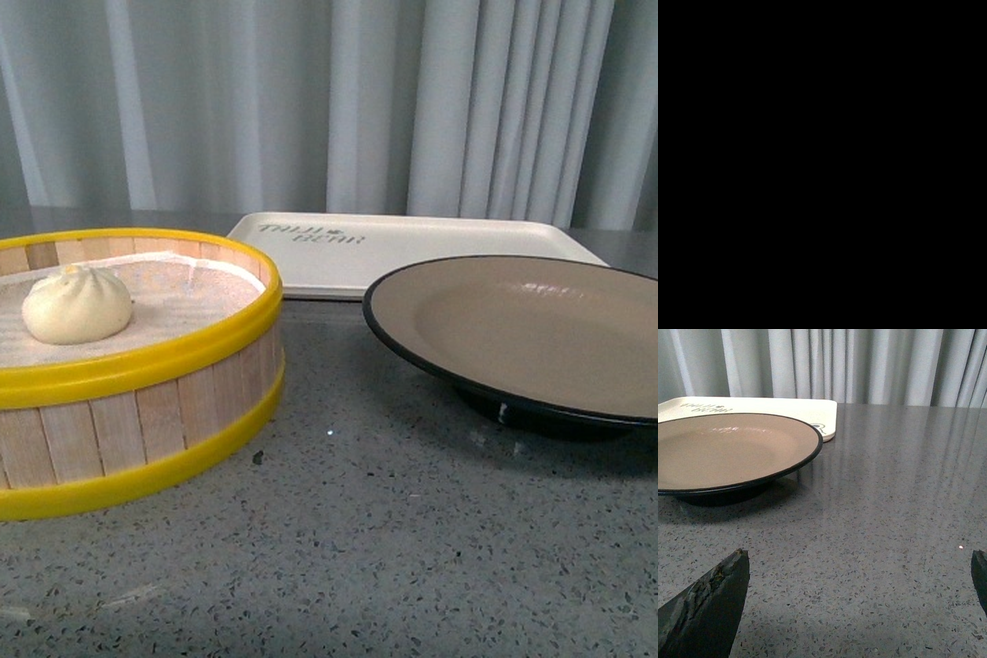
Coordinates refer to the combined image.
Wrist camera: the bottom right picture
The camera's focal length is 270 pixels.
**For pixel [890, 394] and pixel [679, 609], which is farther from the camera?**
pixel [890, 394]

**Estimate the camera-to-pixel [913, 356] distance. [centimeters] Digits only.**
65.7

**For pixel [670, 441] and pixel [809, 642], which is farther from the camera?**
pixel [670, 441]

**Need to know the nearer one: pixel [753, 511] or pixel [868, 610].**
pixel [868, 610]

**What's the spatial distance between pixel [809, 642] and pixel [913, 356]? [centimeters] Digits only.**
69.5

